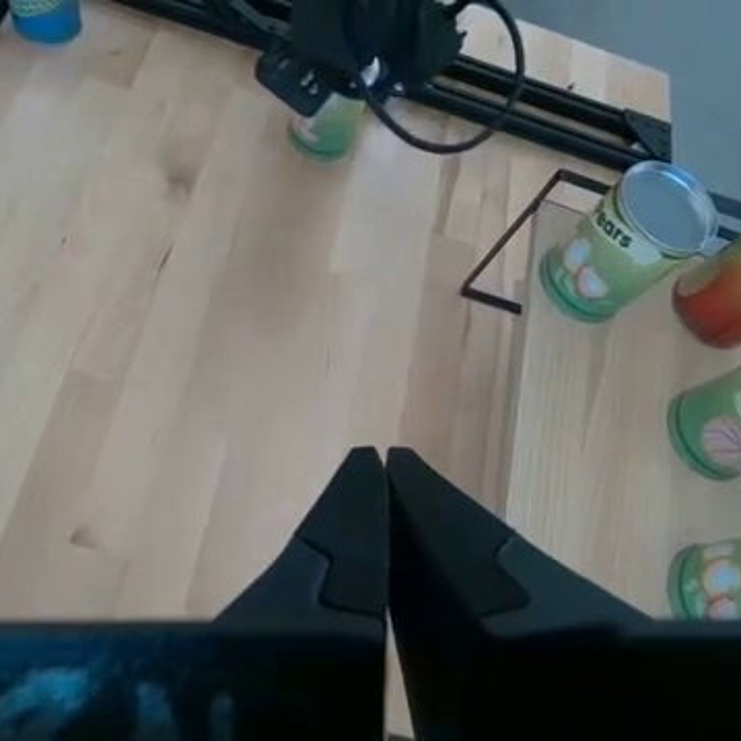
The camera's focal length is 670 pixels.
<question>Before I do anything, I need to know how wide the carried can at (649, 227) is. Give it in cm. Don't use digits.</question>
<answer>six centimetres</answer>
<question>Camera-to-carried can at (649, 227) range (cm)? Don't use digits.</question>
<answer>forty-one centimetres</answer>
